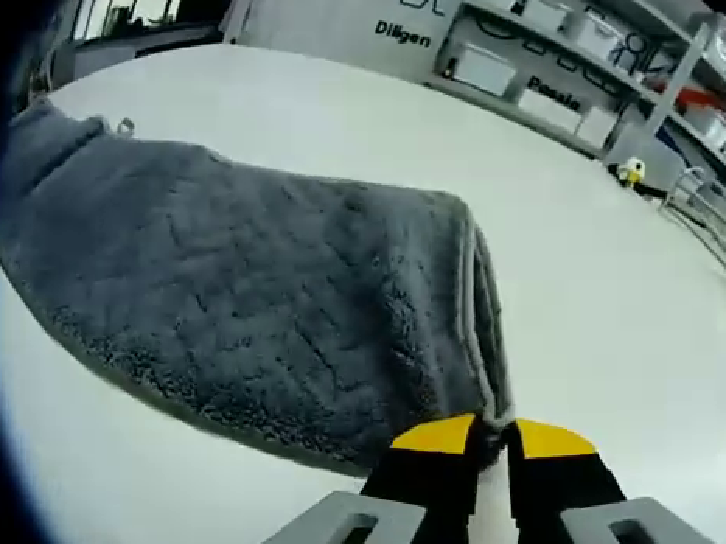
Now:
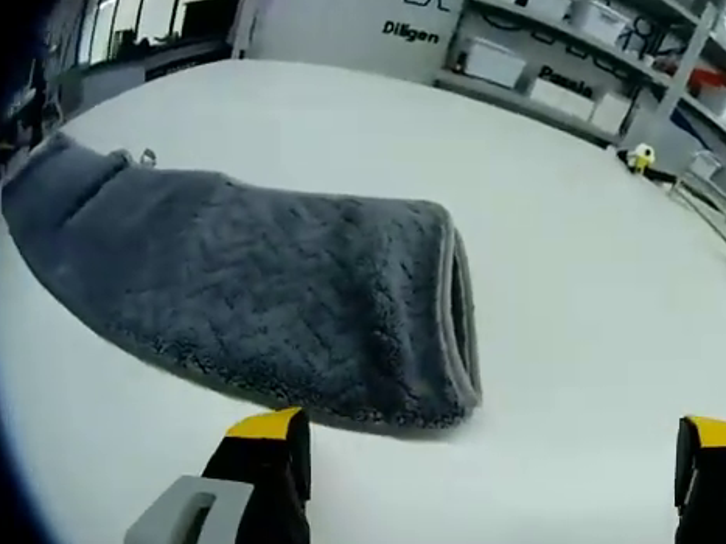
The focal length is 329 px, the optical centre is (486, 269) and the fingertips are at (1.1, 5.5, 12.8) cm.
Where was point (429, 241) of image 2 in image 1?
[447, 238]
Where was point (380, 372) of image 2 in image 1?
[407, 406]
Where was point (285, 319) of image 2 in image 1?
[275, 328]
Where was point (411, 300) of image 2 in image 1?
[430, 311]
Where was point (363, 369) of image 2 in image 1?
[384, 401]
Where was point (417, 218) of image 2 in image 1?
[433, 210]
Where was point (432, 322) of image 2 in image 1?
[456, 342]
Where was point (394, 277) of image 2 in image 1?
[413, 280]
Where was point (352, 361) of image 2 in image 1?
[368, 389]
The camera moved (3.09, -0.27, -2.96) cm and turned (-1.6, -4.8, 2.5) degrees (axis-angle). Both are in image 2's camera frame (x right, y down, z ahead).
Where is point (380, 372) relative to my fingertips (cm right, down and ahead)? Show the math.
In image 1: (407, 406)
Lens distortion: small
With the camera's turn undone = (407, 406) rotated by (1.6, 4.8, -2.5) degrees = (442, 396)
Shift in x = 442 - 380 = 62 px
Pixels from centre = 442 - 486 = -44 px
Depth = (focal length * move right - pixels from centre * move ahead) / shift = (329 * 3.09 - (-44) * (-2.96)) / 62 = (1016.61 - 130.24) / 62 = 886.37 / 62 = 14.3 cm
Right of the camera: about -5.0 cm
Down from the camera: about 4.9 cm
Offset = (right, down, depth) - fingertips = (-5.0, 4.9, 14.3) - (1.1, 5.5, 12.8) = (-6.1, -0.6, 1.5) cm
Between the fingers? no
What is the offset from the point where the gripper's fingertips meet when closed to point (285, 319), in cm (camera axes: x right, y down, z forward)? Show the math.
In image 1: (275, 328)
Lens distortion: too large to triangulate
Estimated depth: about 14.7 cm
Right of the camera: about -10.5 cm
Down from the camera: about 2.6 cm
Offset = (right, down, depth) - fingertips = (-10.5, 2.6, 14.7) - (1.1, 5.5, 12.8) = (-11.6, -2.9, 1.9) cm
Between the fingers? no
